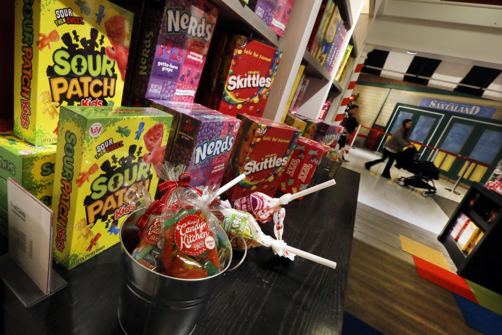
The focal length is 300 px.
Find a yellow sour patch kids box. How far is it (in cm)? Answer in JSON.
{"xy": [102, 174], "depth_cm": 46.2}
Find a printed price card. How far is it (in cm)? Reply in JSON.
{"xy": [30, 234], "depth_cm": 42.6}
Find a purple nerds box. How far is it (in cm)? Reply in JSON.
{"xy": [200, 140], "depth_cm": 63.3}
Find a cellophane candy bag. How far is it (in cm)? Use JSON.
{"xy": [183, 232], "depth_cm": 40.7}
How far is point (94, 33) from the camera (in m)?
0.479
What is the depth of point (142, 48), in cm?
61.1
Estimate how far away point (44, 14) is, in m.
0.412
